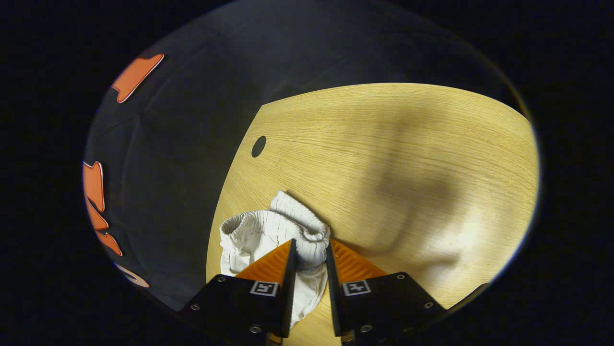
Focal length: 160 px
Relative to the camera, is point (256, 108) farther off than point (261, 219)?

yes

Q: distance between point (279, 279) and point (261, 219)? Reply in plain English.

That's roughly 11.5 centimetres.

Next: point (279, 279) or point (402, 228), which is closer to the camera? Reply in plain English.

Point (279, 279), it seems.

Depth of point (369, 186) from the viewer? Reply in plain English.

Roughly 13.7 centimetres.

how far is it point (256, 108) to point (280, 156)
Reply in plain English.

I get 31.4 centimetres.

